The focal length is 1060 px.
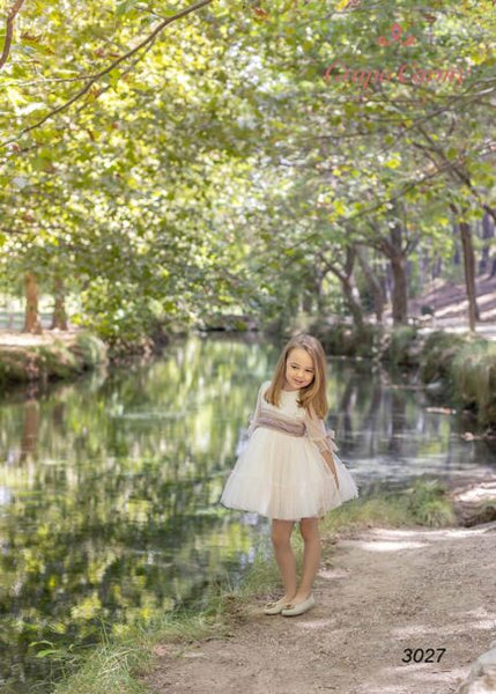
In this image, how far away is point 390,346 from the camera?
3825cm

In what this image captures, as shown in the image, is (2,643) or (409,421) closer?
(2,643)

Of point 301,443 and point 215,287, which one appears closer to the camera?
point 301,443

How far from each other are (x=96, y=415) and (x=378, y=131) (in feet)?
35.5

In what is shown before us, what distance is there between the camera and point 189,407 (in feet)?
82.8

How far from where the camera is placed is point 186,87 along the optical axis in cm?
1426

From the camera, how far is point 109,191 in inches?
563

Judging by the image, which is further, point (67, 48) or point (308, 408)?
point (67, 48)

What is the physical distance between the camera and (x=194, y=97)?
1512 cm

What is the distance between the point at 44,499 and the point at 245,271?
426 cm

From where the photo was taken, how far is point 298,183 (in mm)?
24828

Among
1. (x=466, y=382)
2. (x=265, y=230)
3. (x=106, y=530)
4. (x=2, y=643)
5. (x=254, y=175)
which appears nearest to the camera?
(x=2, y=643)

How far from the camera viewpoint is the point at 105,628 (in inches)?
315

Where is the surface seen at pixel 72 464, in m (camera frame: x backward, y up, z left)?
(-16.48, -1.82, 2.73)

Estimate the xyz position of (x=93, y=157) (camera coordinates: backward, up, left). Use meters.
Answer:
(-14.04, 2.50, 2.05)

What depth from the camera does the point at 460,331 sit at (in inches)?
1238

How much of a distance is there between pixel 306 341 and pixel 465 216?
12198 millimetres

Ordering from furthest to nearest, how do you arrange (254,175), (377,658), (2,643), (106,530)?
(254,175), (106,530), (2,643), (377,658)

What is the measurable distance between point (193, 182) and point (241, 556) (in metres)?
6.43

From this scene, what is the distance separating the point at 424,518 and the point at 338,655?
532 cm

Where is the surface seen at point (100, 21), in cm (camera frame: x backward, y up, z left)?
(-1388, 425, 193)

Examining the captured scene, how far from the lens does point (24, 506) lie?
1306cm

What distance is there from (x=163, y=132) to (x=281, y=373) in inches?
311
